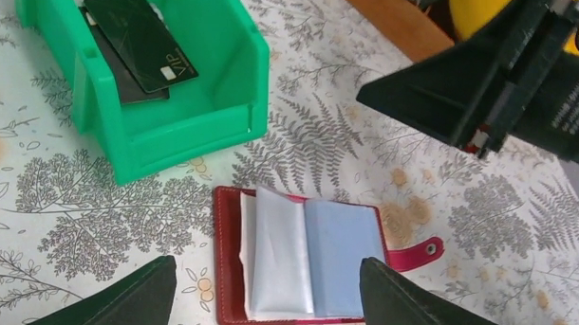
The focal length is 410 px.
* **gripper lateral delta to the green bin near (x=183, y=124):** Left: 5.5 centimeters.
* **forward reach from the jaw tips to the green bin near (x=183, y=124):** 12.7 centimeters.
